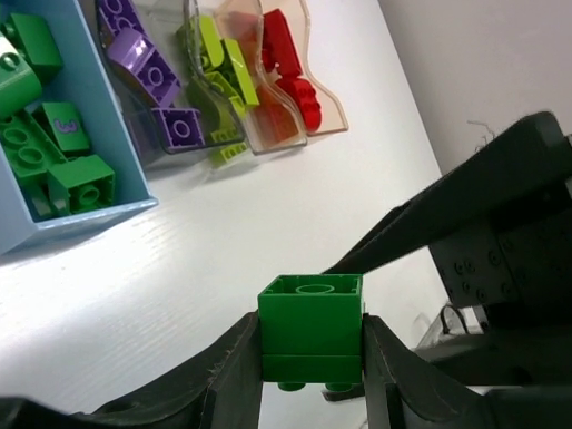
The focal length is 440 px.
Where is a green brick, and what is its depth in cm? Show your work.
Pixel: (59, 119)
Opposite edges: (51, 137), (80, 116)
Size in pixels = √((80 - 51)² + (137 - 116)²) = 36 px
Actual size ≈ 2.4 cm
Depth = focal length × actual size / size in pixels = 440 × 2.4 / 36 = 29.3 cm
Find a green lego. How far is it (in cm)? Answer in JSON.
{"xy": [81, 184], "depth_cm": 25.9}
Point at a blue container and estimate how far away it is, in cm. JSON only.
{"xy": [81, 84], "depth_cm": 28.2}
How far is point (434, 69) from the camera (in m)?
0.79
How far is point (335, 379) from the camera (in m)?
0.14
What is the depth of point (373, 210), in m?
0.61
